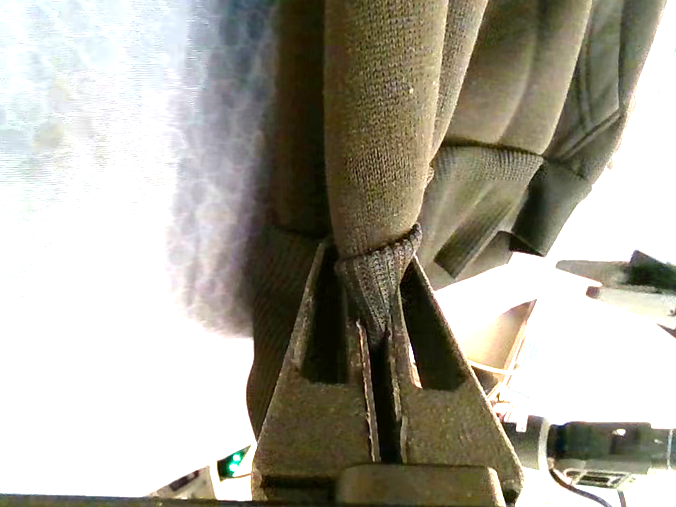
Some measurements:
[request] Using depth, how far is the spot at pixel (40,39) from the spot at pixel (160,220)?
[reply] 4.5 cm
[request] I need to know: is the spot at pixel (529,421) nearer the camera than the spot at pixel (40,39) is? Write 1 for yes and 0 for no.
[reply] 0
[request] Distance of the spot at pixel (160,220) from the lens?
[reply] 11.4 cm
